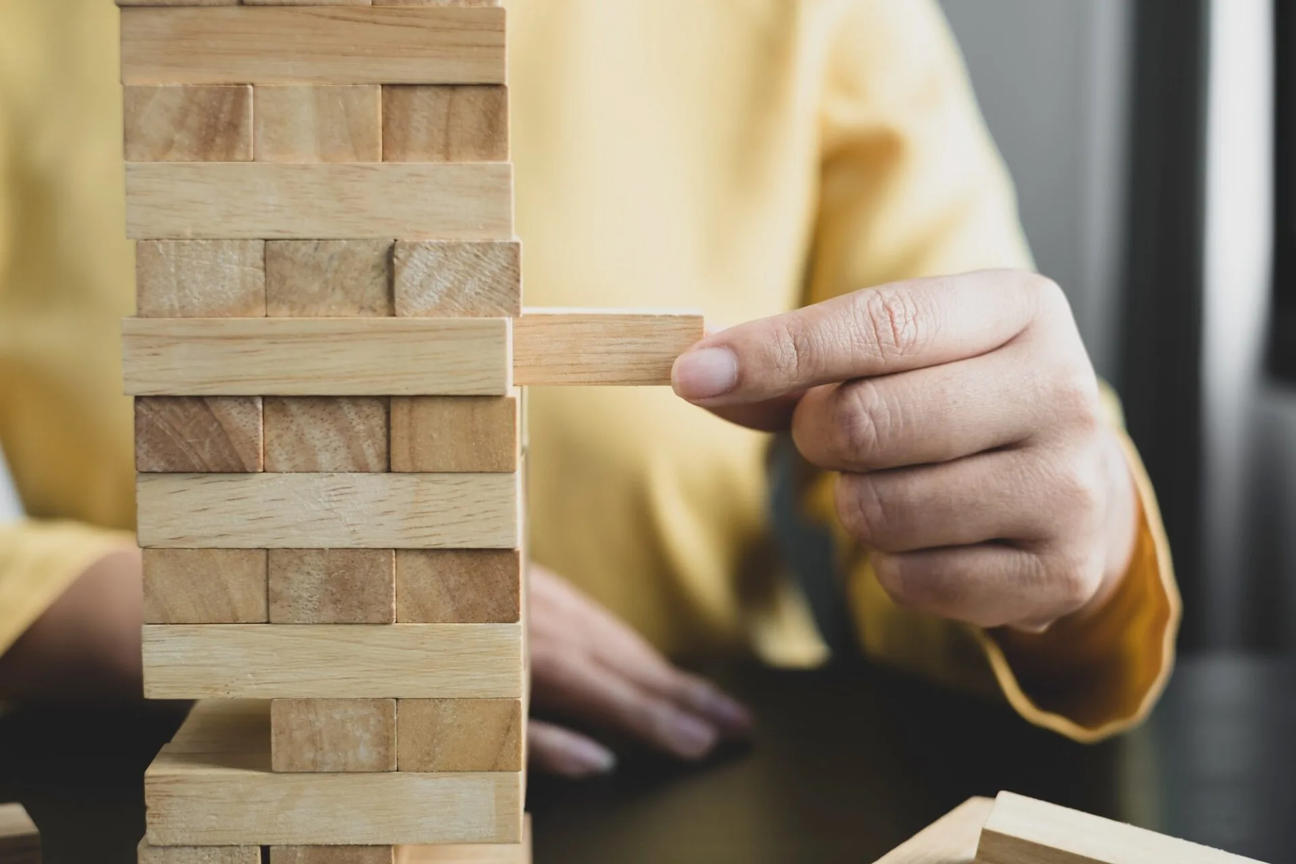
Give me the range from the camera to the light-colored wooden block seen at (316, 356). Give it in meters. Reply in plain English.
From where the picture was taken, the light-colored wooden block seen at (316, 356) is about 0.349 m away.
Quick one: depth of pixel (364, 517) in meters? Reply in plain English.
Measured from the camera, pixel (364, 517) is 0.354 m away.
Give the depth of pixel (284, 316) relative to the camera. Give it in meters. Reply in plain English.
From the lens, pixel (284, 316) is about 0.351 m away.
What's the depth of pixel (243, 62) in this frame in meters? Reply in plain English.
The camera's distance to pixel (243, 62) comes out to 0.350 m.
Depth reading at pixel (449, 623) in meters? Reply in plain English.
Measured from the camera, pixel (449, 623) is 0.359 m away.
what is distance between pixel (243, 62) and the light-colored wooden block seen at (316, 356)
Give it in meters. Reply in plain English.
A straight line from pixel (243, 62) to the light-colored wooden block seen at (316, 356) would be 0.059 m long.
